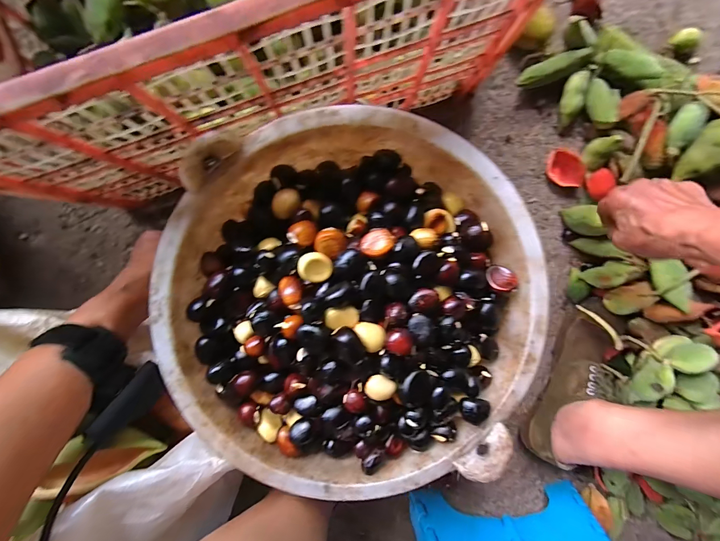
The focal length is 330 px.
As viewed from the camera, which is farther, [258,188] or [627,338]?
[627,338]

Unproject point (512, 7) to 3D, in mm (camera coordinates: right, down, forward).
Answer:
(130, -224, 277)

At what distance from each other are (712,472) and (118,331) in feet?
1.850

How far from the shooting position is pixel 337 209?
30.3cm

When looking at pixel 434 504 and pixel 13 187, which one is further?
pixel 434 504

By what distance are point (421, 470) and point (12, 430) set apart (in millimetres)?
287

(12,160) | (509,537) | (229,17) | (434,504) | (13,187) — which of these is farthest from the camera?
(434,504)

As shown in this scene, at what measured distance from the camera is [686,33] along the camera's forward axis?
1.546 ft

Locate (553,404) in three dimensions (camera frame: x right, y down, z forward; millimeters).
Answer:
(273, 189, 459)

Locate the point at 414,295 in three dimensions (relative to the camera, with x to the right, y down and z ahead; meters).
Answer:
(0.048, 0.022, 0.284)

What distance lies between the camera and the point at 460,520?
1.558ft

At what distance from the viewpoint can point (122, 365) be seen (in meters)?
0.278

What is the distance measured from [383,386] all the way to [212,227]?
0.680 feet

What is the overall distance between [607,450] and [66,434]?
53.9cm

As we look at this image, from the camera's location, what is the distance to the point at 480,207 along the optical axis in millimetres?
302

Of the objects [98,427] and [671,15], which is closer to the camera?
[98,427]

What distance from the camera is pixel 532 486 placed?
20.91 inches

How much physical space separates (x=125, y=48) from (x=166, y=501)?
1.027ft

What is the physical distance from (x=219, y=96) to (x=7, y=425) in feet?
0.851

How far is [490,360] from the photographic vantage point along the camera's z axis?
12.21 inches

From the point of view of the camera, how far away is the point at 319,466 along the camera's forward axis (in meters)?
0.297

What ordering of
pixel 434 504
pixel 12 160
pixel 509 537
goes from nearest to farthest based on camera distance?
pixel 12 160 < pixel 509 537 < pixel 434 504

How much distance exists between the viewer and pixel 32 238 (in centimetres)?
44.8
